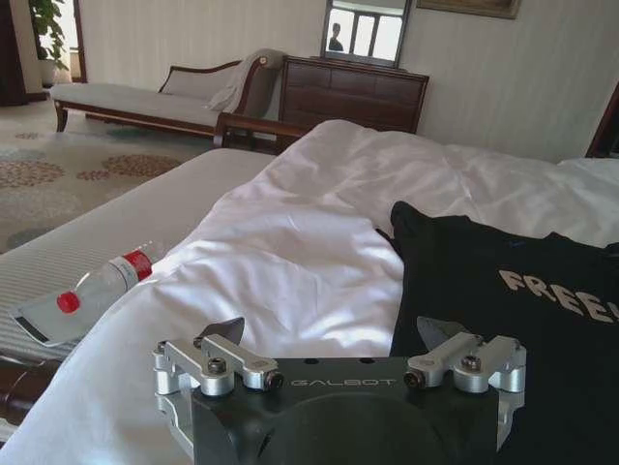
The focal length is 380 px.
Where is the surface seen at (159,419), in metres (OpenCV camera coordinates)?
(-0.102, 0.122, 0.254)

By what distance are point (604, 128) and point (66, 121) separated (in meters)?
4.635

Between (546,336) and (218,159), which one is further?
(218,159)

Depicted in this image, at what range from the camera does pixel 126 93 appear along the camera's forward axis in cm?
330.9

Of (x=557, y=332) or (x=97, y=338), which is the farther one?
(x=557, y=332)

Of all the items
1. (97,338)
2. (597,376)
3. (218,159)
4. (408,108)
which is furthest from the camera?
(408,108)

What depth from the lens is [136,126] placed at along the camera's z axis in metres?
3.623

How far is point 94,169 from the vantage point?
2580 mm

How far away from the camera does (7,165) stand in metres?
2.420

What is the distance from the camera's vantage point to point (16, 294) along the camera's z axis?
649 millimetres

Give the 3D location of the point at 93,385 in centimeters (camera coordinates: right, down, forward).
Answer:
(-15.0, 10.1, 26.0)

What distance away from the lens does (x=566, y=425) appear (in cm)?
33.2

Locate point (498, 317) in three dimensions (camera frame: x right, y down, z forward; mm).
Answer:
(224, 94, 454)

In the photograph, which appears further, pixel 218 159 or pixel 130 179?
pixel 130 179

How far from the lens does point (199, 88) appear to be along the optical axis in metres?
3.547

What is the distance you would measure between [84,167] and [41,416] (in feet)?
9.162

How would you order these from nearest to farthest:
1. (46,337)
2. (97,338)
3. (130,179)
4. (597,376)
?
(97,338) < (597,376) < (46,337) < (130,179)

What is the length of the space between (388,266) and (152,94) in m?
3.602

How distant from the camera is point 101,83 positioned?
3605mm

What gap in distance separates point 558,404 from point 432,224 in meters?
0.352

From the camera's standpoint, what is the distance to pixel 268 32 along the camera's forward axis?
3386mm

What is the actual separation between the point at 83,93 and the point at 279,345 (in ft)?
11.700

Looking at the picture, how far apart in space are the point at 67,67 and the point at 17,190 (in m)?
3.082
